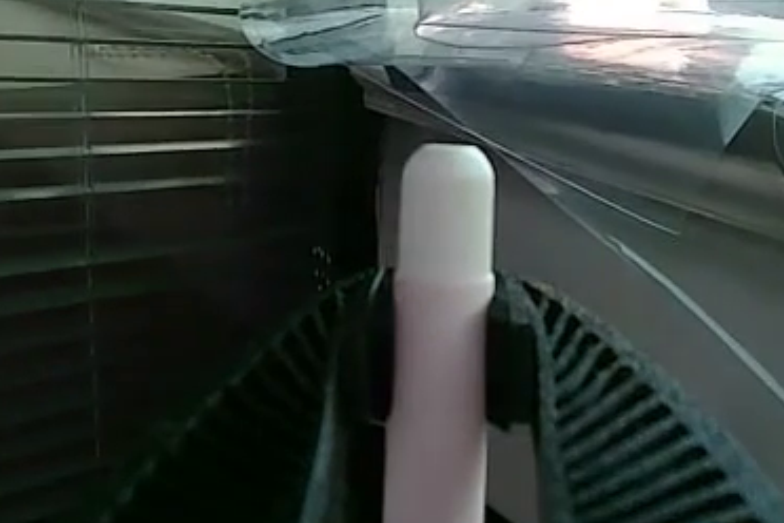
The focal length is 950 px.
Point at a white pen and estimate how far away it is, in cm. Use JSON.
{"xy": [439, 431], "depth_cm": 12.9}
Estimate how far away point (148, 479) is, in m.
0.091
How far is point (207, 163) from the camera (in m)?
0.564
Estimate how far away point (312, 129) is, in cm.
59.3
